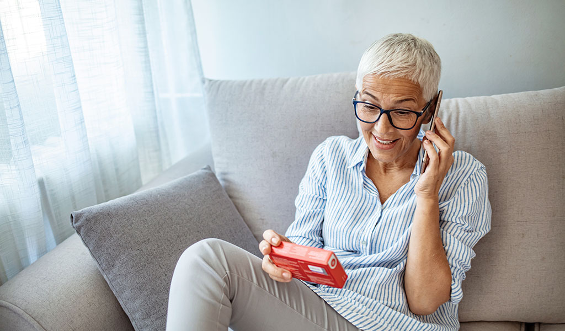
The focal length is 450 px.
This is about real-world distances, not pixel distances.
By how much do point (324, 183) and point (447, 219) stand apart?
38 centimetres

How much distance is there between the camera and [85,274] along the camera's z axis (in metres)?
1.22

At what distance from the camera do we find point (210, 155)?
6.25 ft

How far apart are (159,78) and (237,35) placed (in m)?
0.40

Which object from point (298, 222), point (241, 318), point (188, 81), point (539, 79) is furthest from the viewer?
point (188, 81)

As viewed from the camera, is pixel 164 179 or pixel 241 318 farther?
pixel 164 179

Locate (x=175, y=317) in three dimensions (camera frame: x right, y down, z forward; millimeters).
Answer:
(-239, 340, 1003)

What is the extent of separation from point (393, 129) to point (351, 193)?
0.79ft

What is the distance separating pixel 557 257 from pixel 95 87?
156 cm

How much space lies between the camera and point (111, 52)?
1.61 m

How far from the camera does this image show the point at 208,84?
171 centimetres

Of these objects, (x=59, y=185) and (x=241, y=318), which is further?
(x=59, y=185)

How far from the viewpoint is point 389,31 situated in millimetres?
1782

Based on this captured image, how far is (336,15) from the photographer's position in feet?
6.00

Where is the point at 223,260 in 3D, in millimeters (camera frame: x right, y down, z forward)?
(-144, 230, 1089)

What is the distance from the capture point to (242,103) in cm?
163

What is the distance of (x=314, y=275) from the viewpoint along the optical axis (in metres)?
1.02

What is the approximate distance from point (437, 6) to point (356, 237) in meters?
0.98

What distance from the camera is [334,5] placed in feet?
5.98

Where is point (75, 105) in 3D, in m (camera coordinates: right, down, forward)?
(-0.67, -0.19, 1.44)

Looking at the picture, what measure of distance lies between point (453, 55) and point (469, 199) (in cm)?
77

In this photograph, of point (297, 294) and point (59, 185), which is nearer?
point (297, 294)

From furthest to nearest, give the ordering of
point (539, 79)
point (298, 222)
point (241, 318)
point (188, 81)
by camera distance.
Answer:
point (188, 81), point (539, 79), point (298, 222), point (241, 318)
